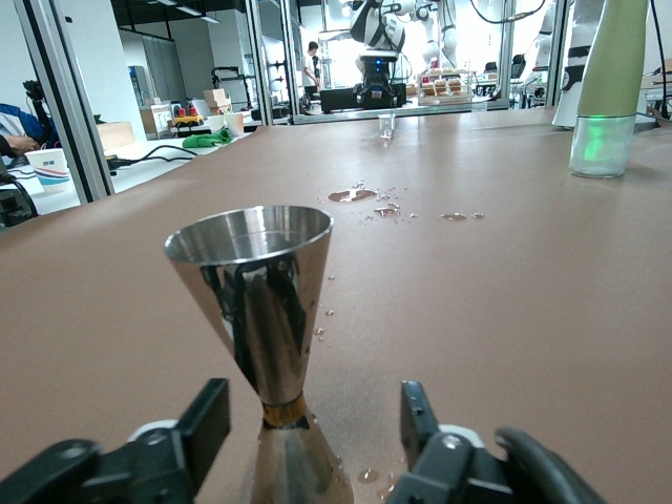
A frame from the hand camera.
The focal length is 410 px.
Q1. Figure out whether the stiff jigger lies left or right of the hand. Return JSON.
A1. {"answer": "left"}

